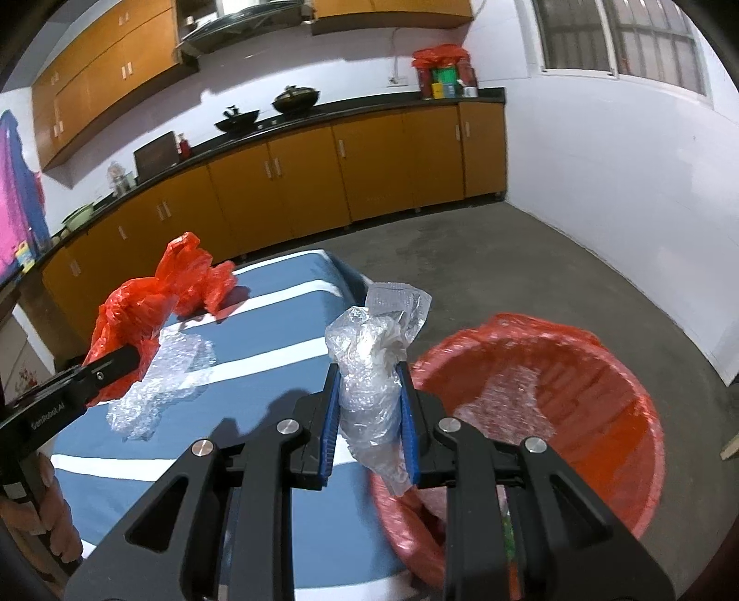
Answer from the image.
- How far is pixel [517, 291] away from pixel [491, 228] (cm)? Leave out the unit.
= 62
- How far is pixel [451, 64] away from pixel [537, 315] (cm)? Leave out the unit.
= 183
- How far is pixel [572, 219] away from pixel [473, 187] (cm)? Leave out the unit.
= 73
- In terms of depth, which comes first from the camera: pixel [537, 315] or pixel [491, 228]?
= pixel [537, 315]
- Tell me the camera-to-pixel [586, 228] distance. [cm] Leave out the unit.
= 118
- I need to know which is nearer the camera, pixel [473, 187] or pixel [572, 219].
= pixel [572, 219]
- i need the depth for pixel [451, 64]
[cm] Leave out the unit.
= 145
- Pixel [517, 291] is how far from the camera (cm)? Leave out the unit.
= 109
